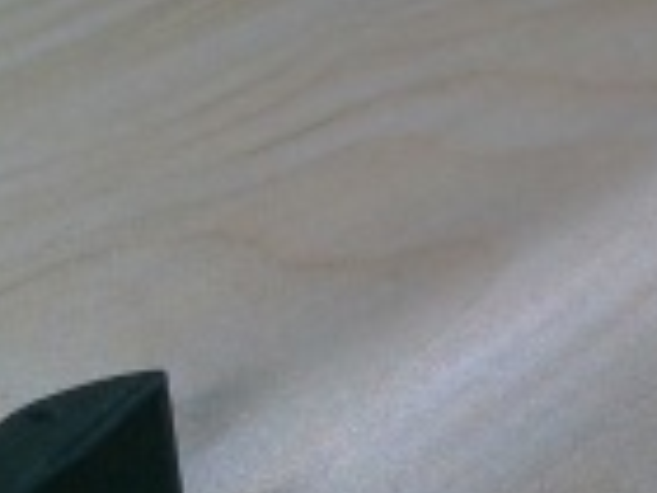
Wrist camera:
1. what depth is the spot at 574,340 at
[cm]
13.8 centimeters
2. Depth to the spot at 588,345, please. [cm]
13.8 centimeters
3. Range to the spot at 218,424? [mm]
144 millimeters
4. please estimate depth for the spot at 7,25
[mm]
196 millimeters
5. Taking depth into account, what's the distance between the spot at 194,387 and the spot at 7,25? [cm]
8.3 centimeters
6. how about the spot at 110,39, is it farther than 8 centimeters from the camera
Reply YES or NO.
YES
